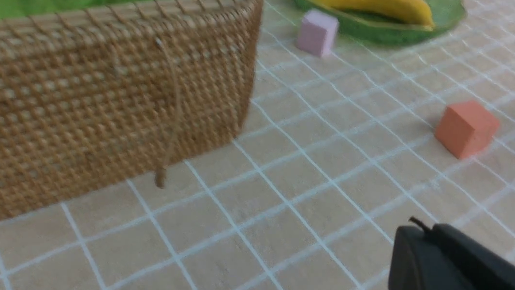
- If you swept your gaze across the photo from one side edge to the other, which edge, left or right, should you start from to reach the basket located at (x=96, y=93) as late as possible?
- Right
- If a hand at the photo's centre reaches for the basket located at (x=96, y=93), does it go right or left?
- Left
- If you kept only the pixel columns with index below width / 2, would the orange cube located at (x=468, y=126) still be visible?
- No
